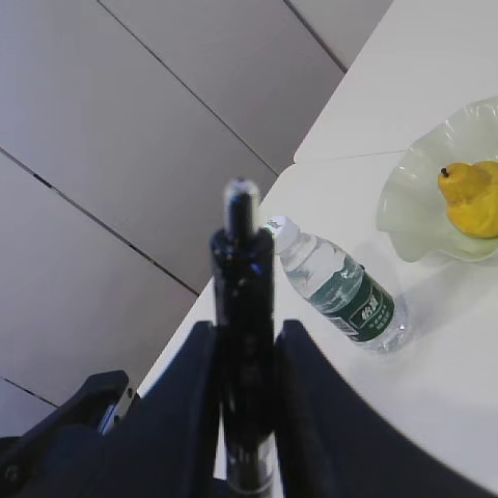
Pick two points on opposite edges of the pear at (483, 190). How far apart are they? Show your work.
Physical size ≈ 7.3 cm
Opposite edges: (481, 162), (487, 239)
Apparent size = sqrt((487 - 481)^2 + (239 - 162)^2) = 77 px
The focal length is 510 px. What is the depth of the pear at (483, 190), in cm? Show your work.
Depth = focal length * physical size / apparent size = 510 * 7.3 / 77 = 48.4 cm
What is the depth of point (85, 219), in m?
1.095
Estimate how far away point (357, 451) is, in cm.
6.9
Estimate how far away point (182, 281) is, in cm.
121.6
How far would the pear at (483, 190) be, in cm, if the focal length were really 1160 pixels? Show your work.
Depth = focal length * physical size / apparent size = 1160 * 7.3 / 77 = 110.0 cm
